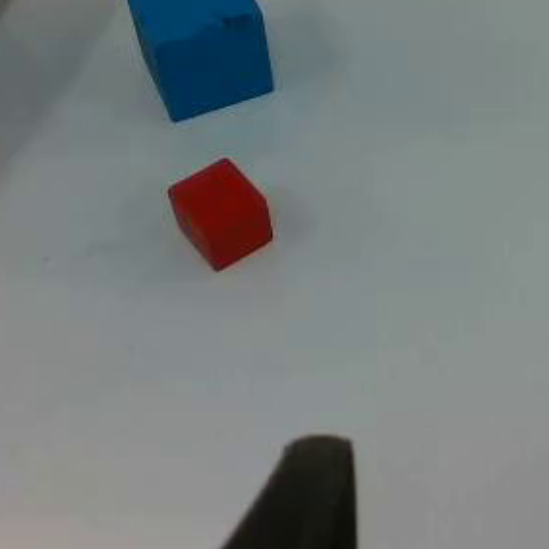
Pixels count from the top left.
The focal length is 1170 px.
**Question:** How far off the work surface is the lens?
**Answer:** 381 mm

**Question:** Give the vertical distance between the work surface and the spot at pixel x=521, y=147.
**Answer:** 0 mm

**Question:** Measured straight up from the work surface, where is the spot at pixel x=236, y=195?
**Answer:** 27 mm

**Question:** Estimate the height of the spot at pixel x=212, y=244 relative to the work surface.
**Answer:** 16 mm

